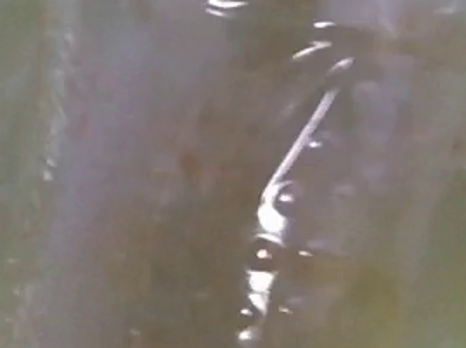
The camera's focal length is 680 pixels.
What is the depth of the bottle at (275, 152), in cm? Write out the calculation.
Real span ≈ 7.4 cm
Edges: (50, 105), (442, 187)
Apparent span = √((442 - 50)² + (187 - 105)²) = 400 px
Depth = focal length · real span / apparent span = 680 · 7.4 / 400 = 12.6 cm
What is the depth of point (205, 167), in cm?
12.5
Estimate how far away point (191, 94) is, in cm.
12.6
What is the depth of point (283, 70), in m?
0.12
